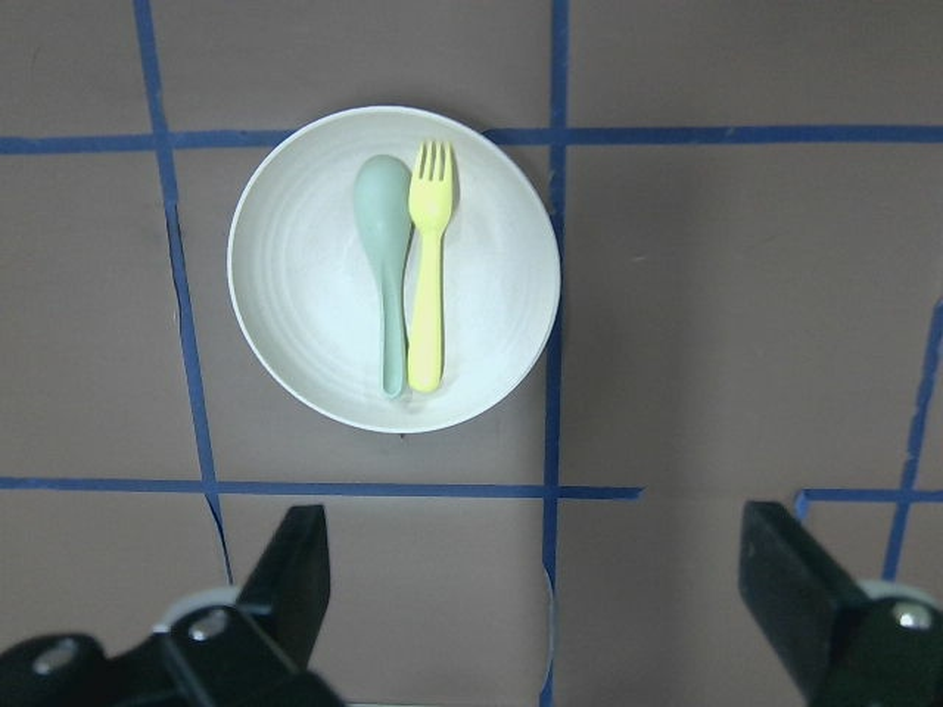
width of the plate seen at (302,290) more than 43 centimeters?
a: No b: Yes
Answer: a
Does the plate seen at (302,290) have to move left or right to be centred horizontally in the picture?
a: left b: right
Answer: b
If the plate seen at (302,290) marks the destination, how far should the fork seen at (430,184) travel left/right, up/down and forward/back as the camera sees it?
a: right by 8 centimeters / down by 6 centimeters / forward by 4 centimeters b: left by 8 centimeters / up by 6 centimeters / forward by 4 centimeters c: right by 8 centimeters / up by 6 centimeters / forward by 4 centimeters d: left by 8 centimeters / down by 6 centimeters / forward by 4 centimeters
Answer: d
